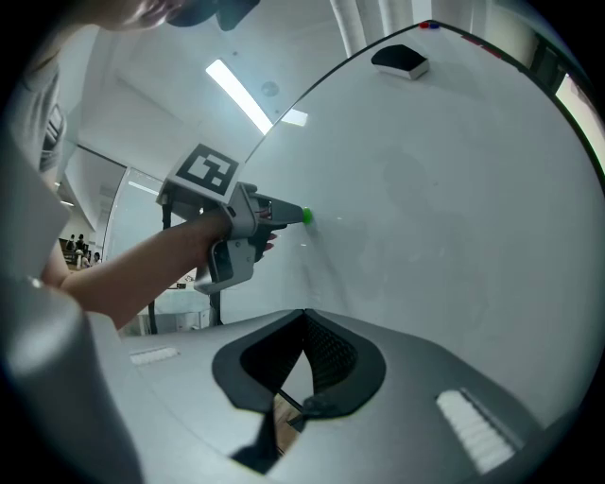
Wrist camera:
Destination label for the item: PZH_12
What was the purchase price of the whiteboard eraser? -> The price of the eraser cannot be determined from the photo.
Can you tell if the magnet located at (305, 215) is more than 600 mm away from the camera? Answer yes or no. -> No.
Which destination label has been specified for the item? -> PZH_12
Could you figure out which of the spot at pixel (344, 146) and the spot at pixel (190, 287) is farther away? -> The spot at pixel (190, 287).
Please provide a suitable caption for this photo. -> A person's arm extends a hand-held gripper bearing a square black-and-white marker toward a large white board.
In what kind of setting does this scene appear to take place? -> The scene appears to take place indoors, in a room with bright ceiling lighting.
